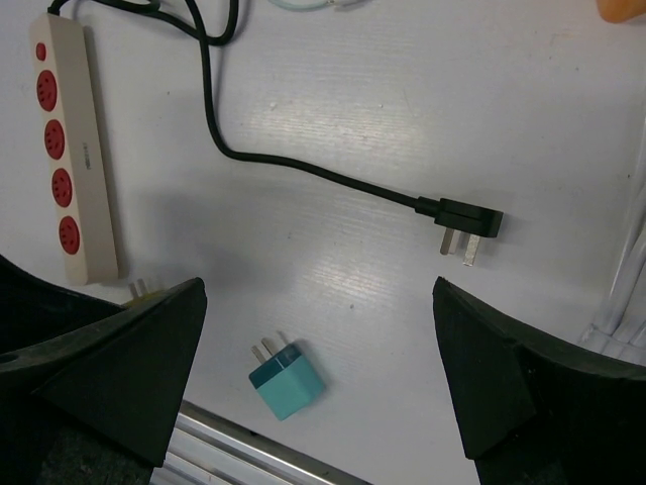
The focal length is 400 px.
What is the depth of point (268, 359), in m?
0.308
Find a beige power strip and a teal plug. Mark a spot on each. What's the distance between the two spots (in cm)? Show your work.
Beige power strip: at (64, 86), depth ≈ 35.6 cm
Teal plug: at (286, 379), depth ≈ 30.0 cm
Difference in the image plane ≈ 32.1 cm
Depth difference = 35.6 - 30.0 = 5.6 cm
Straight-line distance = √(difference in the image plane² + depth difference²) = √(32.1² + 5.6²) = 32.6 cm
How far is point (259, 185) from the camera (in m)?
0.323
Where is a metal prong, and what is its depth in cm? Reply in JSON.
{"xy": [474, 239], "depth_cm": 24.5}
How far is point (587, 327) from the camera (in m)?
0.243
